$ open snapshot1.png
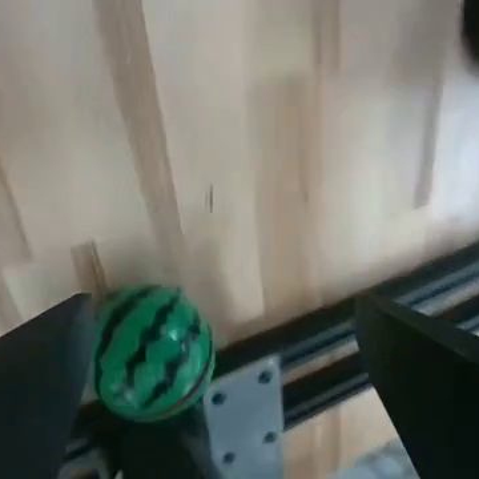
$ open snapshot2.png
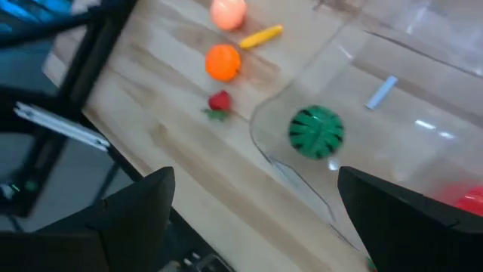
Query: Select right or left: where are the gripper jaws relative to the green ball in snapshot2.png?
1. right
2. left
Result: 2.
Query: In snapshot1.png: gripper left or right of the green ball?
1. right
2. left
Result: 1.
